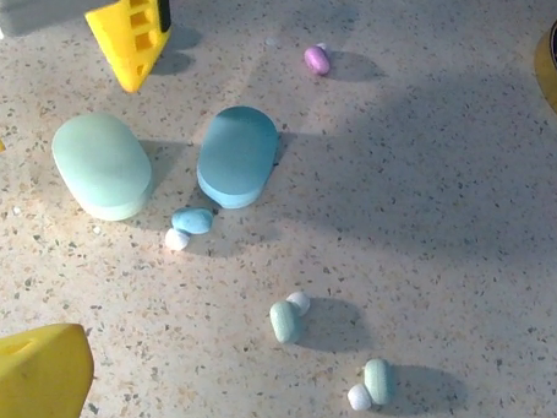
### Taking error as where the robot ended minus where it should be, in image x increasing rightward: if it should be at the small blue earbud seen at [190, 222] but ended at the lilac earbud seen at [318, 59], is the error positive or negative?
Positive

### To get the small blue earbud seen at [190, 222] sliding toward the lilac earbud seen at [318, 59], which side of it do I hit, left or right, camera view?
Left

